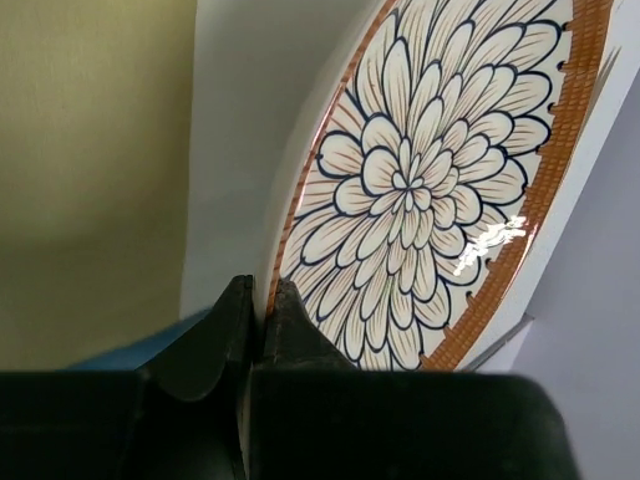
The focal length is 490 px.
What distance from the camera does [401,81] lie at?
0.528 ft

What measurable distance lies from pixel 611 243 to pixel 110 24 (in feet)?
2.312

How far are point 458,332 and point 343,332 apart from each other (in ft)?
0.258

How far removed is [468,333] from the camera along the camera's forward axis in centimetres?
25.5

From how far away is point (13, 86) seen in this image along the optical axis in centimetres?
11.2

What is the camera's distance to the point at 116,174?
143mm

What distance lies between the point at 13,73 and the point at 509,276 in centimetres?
23.7

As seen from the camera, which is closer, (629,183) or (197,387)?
(197,387)

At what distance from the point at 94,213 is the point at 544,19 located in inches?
7.13

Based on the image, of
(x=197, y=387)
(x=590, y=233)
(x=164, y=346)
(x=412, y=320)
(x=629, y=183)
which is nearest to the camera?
(x=197, y=387)

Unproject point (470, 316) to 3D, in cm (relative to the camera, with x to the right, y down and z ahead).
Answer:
(7.7, 3.9, 25.7)

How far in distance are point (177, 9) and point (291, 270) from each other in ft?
0.279

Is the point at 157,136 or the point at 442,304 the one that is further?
the point at 442,304

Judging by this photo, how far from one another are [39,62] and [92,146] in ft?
0.086

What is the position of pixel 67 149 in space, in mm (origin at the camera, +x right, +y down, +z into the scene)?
(-69, -25, 129)

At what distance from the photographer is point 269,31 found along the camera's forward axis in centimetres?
15.7

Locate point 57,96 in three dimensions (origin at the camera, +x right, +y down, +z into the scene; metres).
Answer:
(-0.068, -0.037, 0.120)

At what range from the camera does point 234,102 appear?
0.529ft

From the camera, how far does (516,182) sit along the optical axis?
249mm

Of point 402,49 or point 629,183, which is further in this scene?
point 629,183

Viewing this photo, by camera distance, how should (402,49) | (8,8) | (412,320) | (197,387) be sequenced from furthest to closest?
(412,320), (402,49), (8,8), (197,387)

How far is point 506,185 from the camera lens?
0.248 metres

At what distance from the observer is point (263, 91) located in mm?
167
